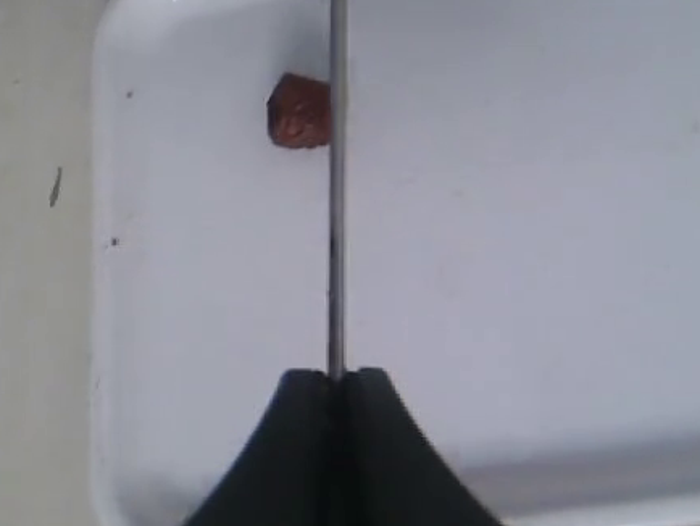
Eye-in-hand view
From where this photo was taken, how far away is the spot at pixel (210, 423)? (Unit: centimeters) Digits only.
23.4
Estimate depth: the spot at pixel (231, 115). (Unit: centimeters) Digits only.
26.0
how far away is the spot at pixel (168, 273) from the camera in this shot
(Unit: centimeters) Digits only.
24.9
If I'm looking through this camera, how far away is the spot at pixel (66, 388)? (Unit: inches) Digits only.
9.7
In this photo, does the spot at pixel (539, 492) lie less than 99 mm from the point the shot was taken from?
no
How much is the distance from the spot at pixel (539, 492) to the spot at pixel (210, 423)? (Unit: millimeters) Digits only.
93
